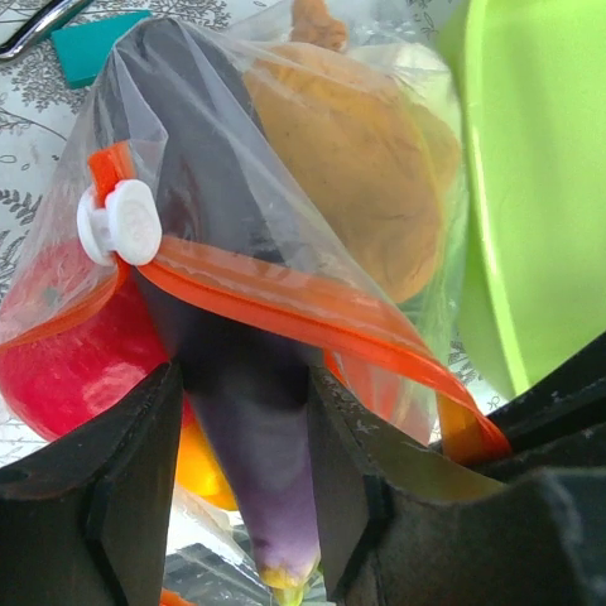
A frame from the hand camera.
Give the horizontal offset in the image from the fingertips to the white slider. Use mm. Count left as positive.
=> +24
